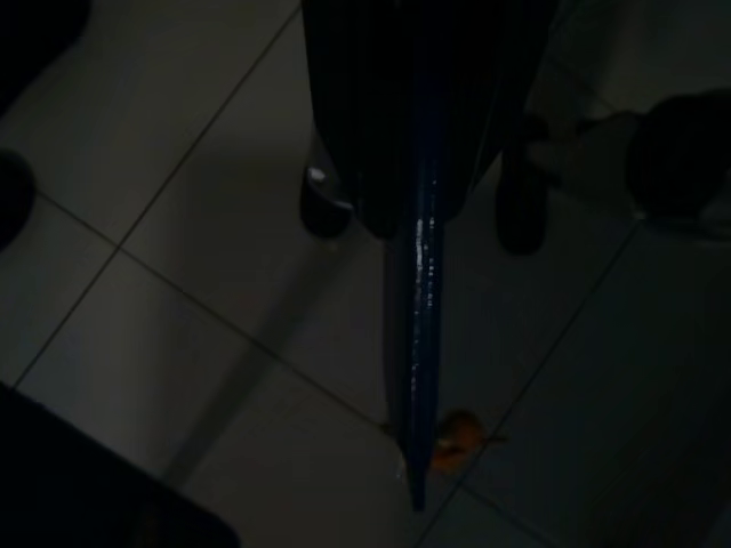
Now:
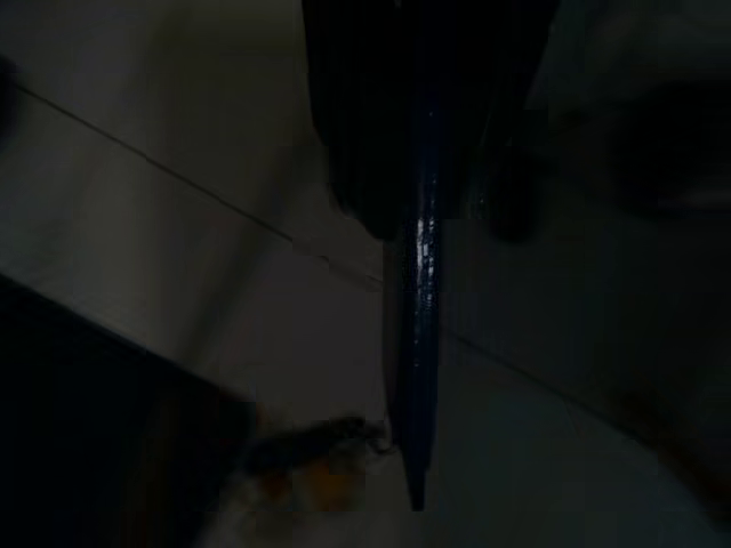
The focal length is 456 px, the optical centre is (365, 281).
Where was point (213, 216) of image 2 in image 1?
[212, 333]
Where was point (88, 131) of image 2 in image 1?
[96, 238]
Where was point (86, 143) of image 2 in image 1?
[92, 249]
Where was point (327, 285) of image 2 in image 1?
[318, 411]
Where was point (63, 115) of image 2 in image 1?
[72, 219]
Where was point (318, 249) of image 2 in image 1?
[313, 375]
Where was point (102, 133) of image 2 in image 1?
[109, 240]
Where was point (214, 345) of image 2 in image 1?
[200, 459]
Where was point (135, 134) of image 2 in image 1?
[142, 245]
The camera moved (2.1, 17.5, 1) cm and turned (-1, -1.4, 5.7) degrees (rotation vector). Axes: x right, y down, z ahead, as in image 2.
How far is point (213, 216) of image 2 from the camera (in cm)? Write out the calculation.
Same point in image 1: (212, 333)
Lens distortion: small
With the camera's turn undone = (212, 333) rotated by (1, 1.4, -5.7) degrees = (230, 339)
Parallax in y = 339 − 216 = 123 px
Pixels from centre = 339 − 281 = 58 px
Depth = (focal length × move down − pixels from centre × move ahead) / parallax = (456 × 17.5 − 58 × 1) / 123 = (7980 − 58) / 123 = 7922 / 123 = 64.4 cm
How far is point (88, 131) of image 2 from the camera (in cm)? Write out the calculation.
Same point in image 1: (96, 238)
Lens distortion: small
With the camera's turn undone = (96, 238) rotated by (1, 1.4, -5.7) degrees = (107, 257)
Parallax in y = 257 − 131 = 126 px
Pixels from centre = 257 − 281 = -24 px
Depth = (focal length × move down − pixels from centre × move ahead) / parallax = (456 × 17.5 − (-24) × 1) / 126 = (7980 − (-24)) / 126 = 8004 / 126 = 63.5 cm
